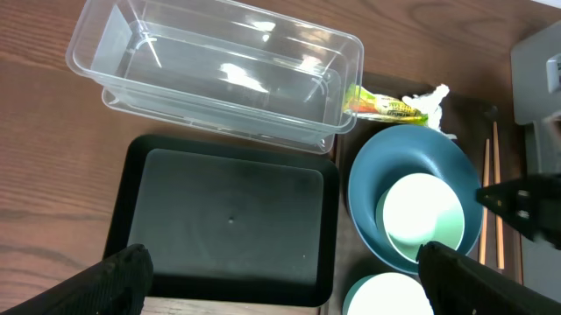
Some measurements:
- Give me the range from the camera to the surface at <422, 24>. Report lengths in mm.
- About 510 millimetres from the camera.
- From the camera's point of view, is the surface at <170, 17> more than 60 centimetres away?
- no
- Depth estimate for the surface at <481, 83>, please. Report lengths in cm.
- That's 50 centimetres.
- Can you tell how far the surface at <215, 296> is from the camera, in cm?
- It's roughly 36 centimetres from the lens.
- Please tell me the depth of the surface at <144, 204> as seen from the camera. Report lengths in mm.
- It's about 368 millimetres away.
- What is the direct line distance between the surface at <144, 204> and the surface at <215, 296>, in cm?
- I get 15 centimetres.
